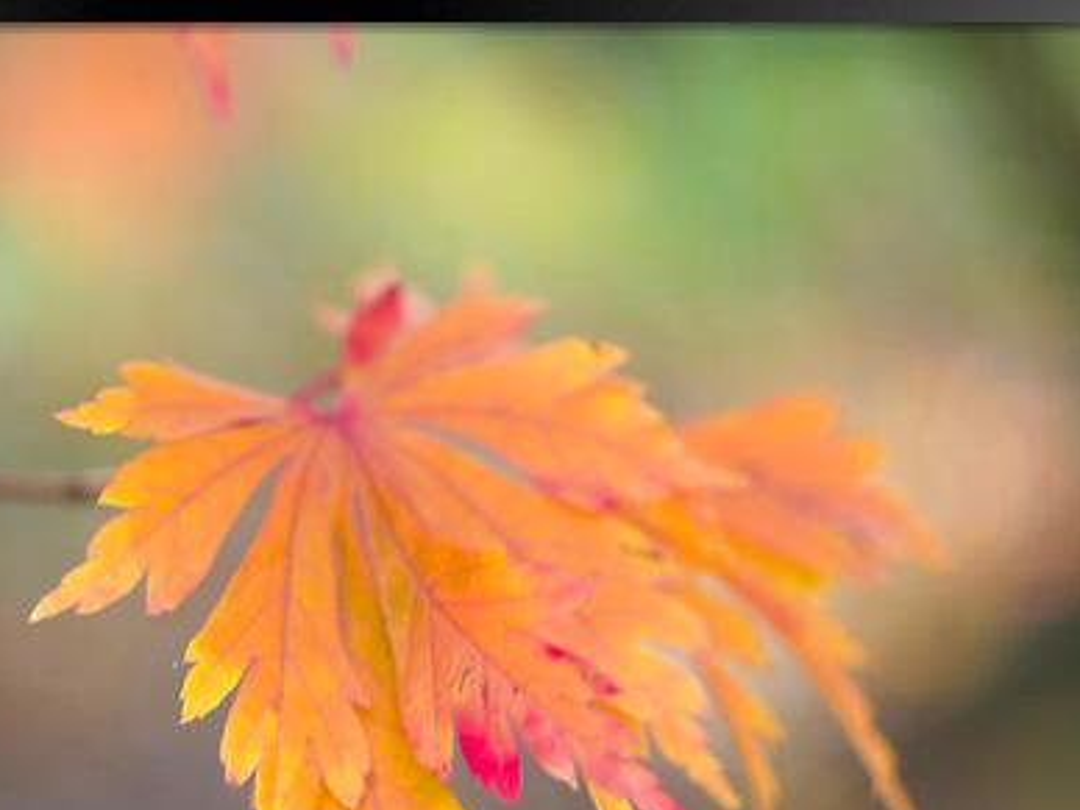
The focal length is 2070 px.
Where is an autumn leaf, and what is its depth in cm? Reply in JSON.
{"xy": [482, 588], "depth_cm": 24.5}
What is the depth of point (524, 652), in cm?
24.2
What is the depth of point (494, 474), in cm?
25.8
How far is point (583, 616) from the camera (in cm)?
25.0
